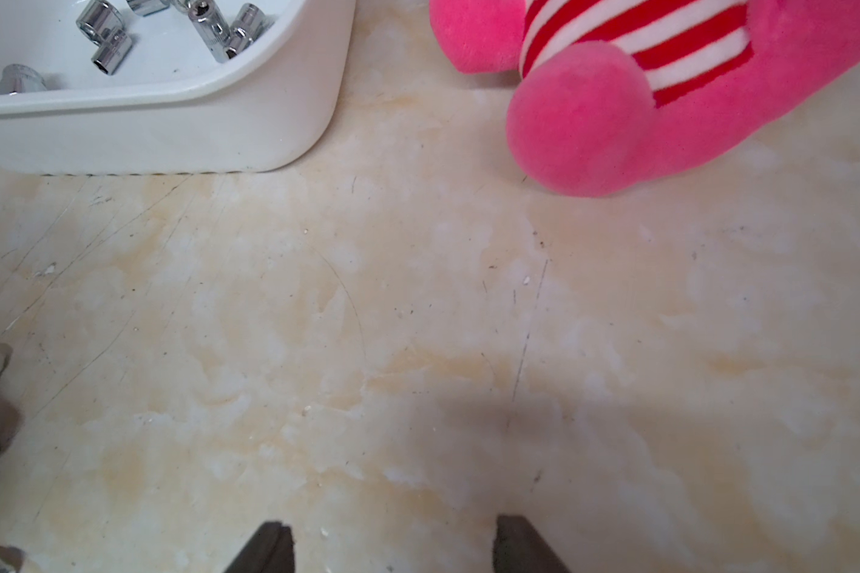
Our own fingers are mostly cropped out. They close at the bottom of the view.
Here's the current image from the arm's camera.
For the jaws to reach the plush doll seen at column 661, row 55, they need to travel 87 millimetres to the right, 100 millimetres up and 90 millimetres forward.
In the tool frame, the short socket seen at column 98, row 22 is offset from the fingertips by 187 millimetres to the left, 130 millimetres up and 248 millimetres forward.
